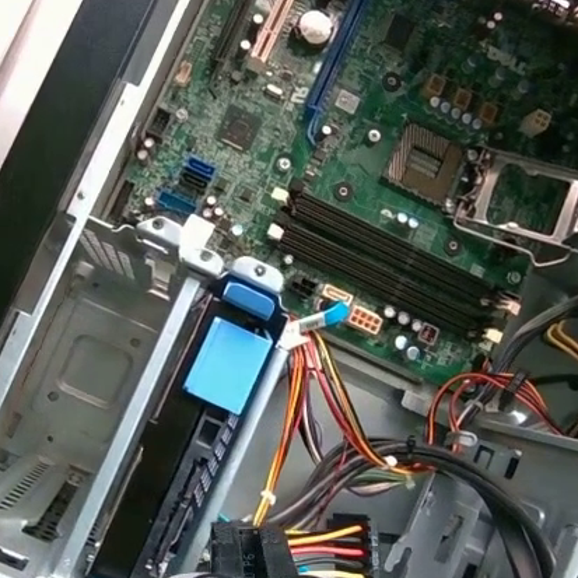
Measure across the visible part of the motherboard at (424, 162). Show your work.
Real size ≈ 25.0 cm
Opposite edges: (187, 44), (571, 236)
Size in pixels = √((571 − 187)² + (236 − 44)²) = 429 px
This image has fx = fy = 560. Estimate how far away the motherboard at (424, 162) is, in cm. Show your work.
Distance = focal length × real size ÷ size in pixels = 560 × 25.0 ÷ 429 = 32.6 cm
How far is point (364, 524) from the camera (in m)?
0.176
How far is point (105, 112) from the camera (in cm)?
16.4
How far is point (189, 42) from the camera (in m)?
0.325
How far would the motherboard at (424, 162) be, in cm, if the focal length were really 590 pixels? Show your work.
Distance = focal length × real size ÷ size in pixels = 590 × 25.0 ÷ 429 = 34.4 cm
